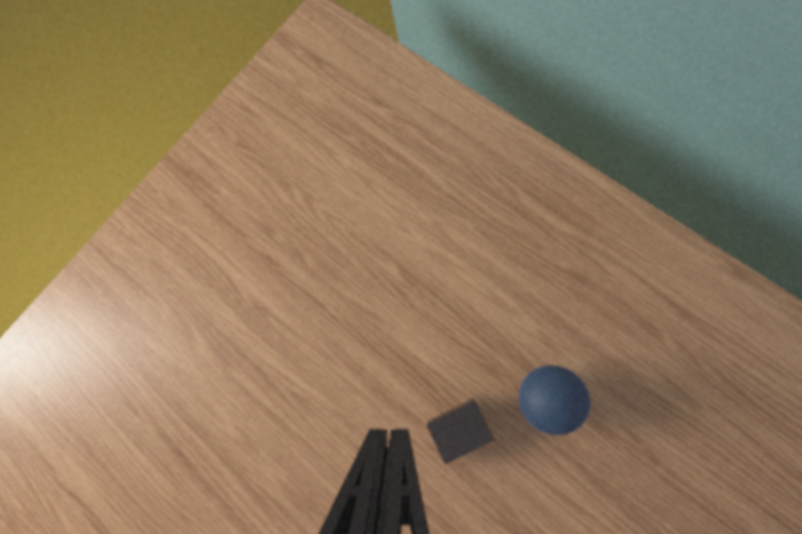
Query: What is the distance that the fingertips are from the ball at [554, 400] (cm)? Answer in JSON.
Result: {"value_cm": 17.8}
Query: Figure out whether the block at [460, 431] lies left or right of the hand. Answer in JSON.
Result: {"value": "right"}
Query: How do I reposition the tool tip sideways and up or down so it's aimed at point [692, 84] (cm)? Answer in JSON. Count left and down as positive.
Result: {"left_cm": -25.5, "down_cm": -16.7}
